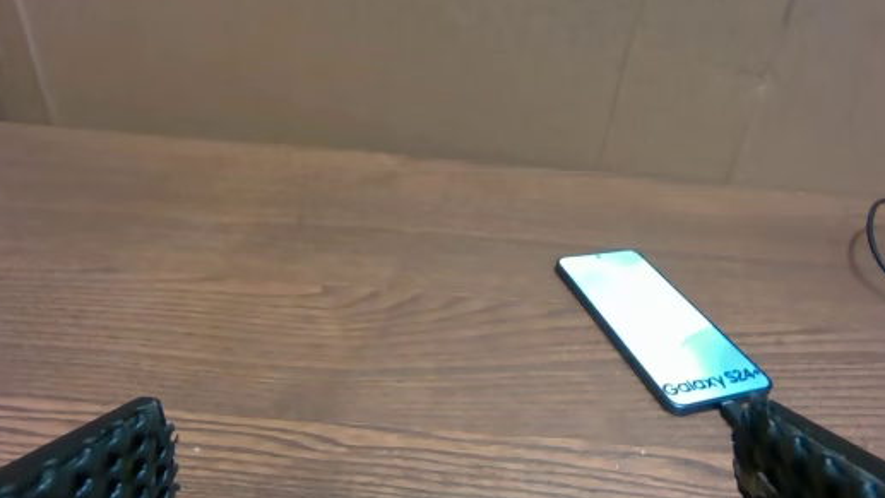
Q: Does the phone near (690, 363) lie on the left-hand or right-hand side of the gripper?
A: right
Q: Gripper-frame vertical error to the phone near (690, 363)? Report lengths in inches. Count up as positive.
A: -6.0
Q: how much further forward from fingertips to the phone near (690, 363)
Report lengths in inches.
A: 8.1
